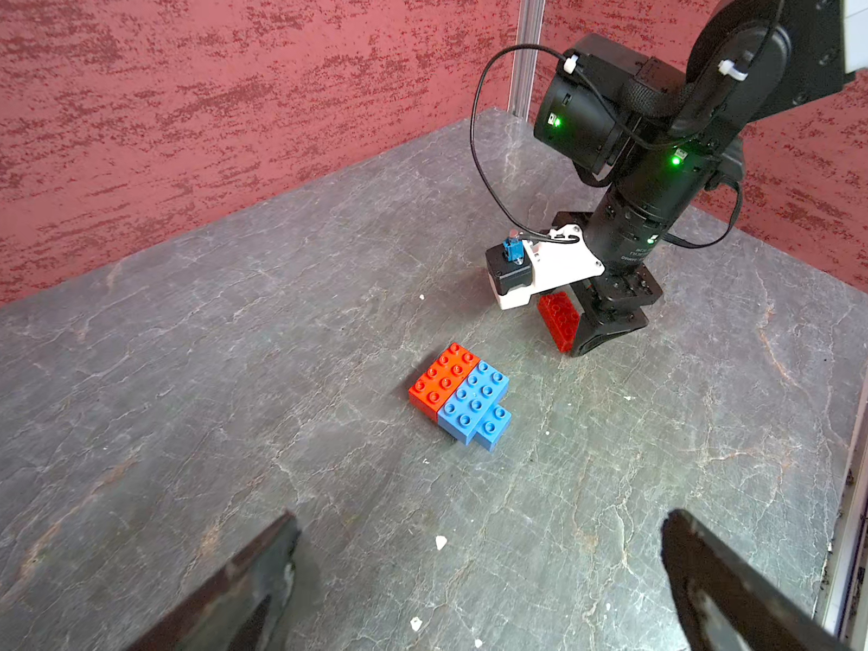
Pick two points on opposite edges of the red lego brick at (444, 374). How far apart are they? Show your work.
Real size ~ 6.5 cm
Opposite edges: (420, 409), (463, 348)
Size in pixels = sqrt((463 - 420)**2 + (409 - 348)**2) = 75 px
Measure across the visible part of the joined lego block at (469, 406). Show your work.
Real size ~ 6.5 cm
Opposite edges: (450, 433), (496, 369)
Size in pixels = sqrt((496 - 450)**2 + (433 - 369)**2) = 79 px
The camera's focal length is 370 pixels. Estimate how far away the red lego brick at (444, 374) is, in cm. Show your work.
Depth = focal length * real size / size in pixels = 370 * 6.5 / 75 = 32.1 cm
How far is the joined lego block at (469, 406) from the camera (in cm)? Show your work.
Depth = focal length * real size / size in pixels = 370 * 6.5 / 79 = 30.4 cm
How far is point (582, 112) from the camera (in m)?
0.264
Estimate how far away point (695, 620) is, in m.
0.083
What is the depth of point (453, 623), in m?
0.250
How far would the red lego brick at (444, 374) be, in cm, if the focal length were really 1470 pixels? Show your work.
Depth = focal length * real size / size in pixels = 1470 * 6.5 / 75 = 127.4 cm
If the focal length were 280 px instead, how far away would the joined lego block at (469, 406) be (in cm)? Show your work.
Depth = focal length * real size / size in pixels = 280 * 6.5 / 79 = 23.0 cm
